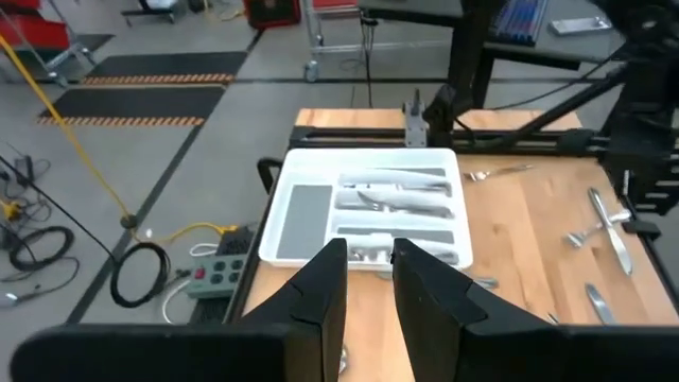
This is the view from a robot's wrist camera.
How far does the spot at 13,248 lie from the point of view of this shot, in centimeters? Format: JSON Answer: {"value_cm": 182}
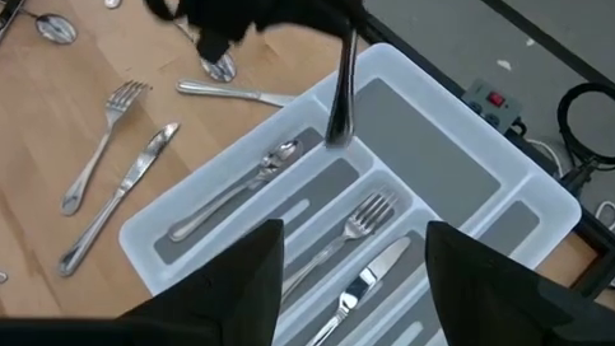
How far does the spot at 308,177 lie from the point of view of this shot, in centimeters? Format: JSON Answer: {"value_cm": 49}
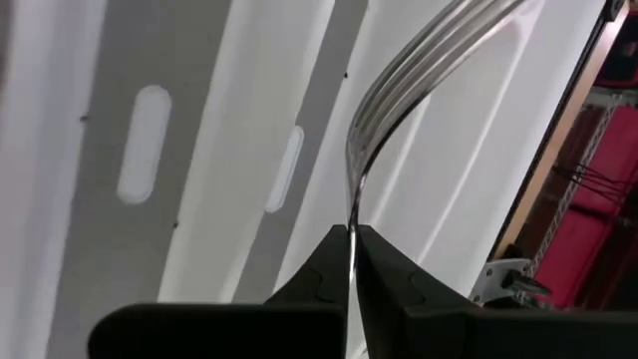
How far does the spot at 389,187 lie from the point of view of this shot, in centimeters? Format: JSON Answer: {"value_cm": 21}
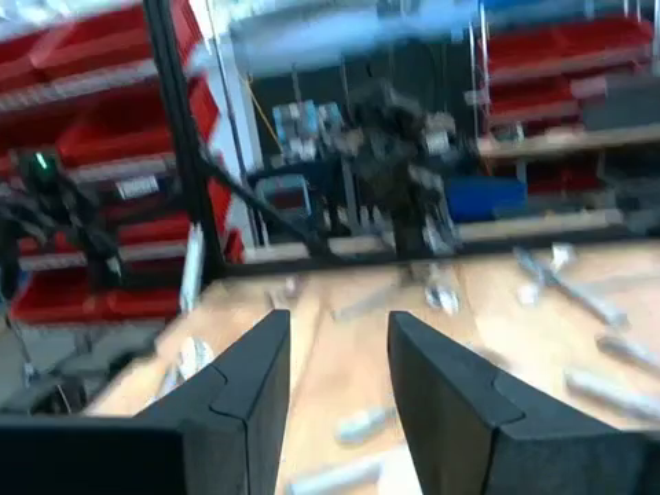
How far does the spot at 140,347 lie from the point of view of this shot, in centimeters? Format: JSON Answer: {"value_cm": 58}
